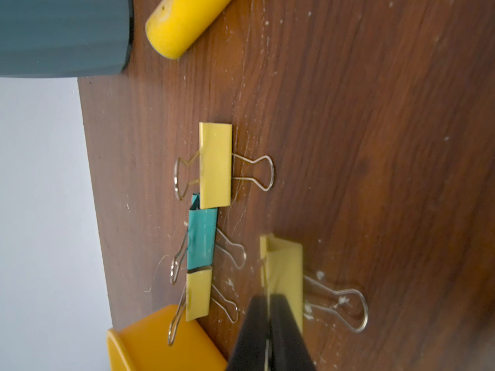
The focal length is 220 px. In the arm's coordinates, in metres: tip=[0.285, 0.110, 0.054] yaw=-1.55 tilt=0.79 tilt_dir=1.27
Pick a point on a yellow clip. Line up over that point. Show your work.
Yellow clip: at (286, 267)
Going straight down, the gripper lands at: (306, 269)
Gap right in the picture: about -0.007 m
Gap up in the picture: about 0.002 m
Picture right, in the arm's axes = (cos(yaw), sin(yaw)) = (cos(-1.55), sin(-1.55)) = (0.021, -1.000)
Picture up, in the arm's axes = (-sin(yaw), cos(yaw)) = (1.000, 0.021)
Move = gap right * picture right + gap up * picture up = -0.007 * (0.021, -1.000) + 0.002 * (1.000, 0.021) = (0.002, 0.007) m
Goal = tip + move = (0.285, 0.110) + (0.002, 0.007) = (0.287, 0.117) m
Length of the move = sqrt(0.002^2 + 0.007^2) = 0.007 m
Already lined up (within 0.02 m)? 0.007 < 0.02, so yes
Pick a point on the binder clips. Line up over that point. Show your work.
Binder clips: at (215, 164)
Going straight down, the gripper lands at: (306, 269)
Gap right in the picture: about -0.060 m
Gap up in the picture: about 0.049 m
Picture right, in the arm's axes = (cos(yaw), sin(yaw)) = (cos(-1.55), sin(-1.55)) = (0.021, -1.000)
Picture up, in the arm's axes = (-sin(yaw), cos(yaw)) = (1.000, 0.021)
Move = gap right * picture right + gap up * picture up = -0.060 * (0.021, -1.000) + 0.049 * (1.000, 0.021) = (0.048, 0.061) m
Goal = tip + move = (0.285, 0.110) + (0.048, 0.061) = (0.333, 0.171) m
Length of the move = sqrt(0.048^2 + 0.061^2) = 0.078 m
Already lined up (within 0.02 m)? 0.078 >= 0.02, so no
